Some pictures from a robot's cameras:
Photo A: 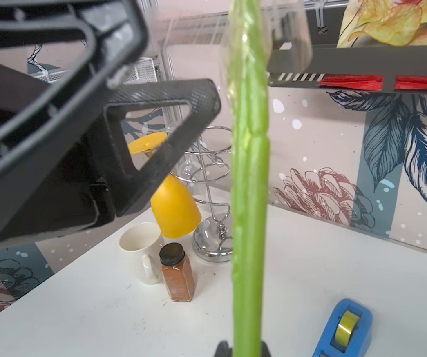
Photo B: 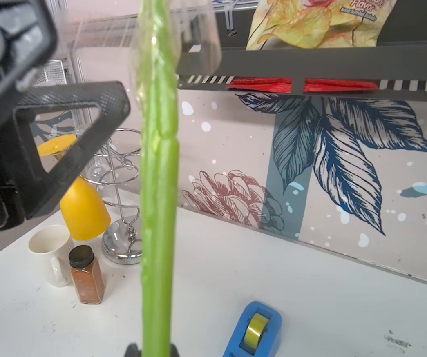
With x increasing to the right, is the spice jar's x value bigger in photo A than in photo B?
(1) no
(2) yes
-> (2)
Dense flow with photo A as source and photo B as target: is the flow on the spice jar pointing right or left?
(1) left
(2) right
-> (1)
